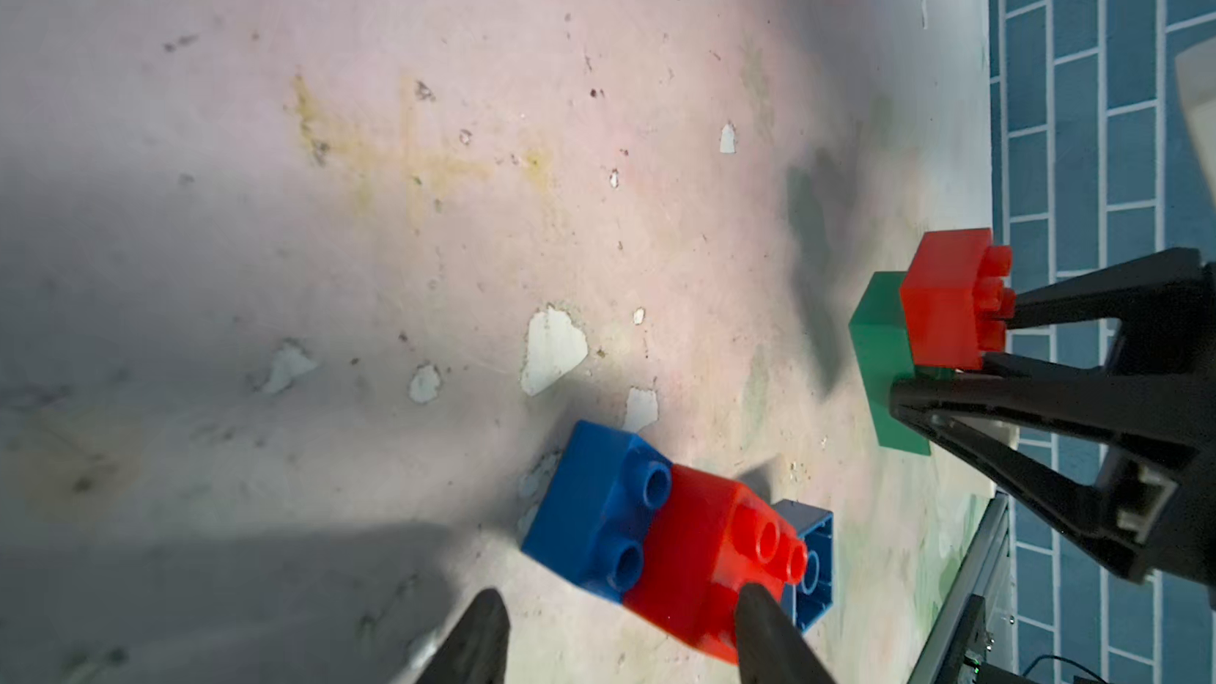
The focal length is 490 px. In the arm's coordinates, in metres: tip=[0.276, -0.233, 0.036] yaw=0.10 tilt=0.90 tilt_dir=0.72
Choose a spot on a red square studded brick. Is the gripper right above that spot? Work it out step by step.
Red square studded brick: at (706, 559)
Going straight down, the gripper lands at: (597, 580)
Error right in the image ≈ 0.017 m
Error up in the image ≈ 0.002 m
Image right, in the arm's axes = (cos(yaw), sin(yaw)) = (cos(0.10), sin(0.10)) = (0.995, 0.100)
Image up, in the arm's axes = (-sin(yaw), cos(yaw)) = (-0.100, 0.995)
Move = error right × image right + error up × image up = 0.017 × (0.995, 0.100) + 0.002 × (-0.100, 0.995) = (0.017, 0.004) m
Goal = tip + move = (0.276, -0.233) + (0.017, 0.004) = (0.293, -0.229) m
Distance to move = √(0.017² + 0.004²) = 0.017 m
Lined up (within 0.02 m)? 0.017 < 0.02, so yes
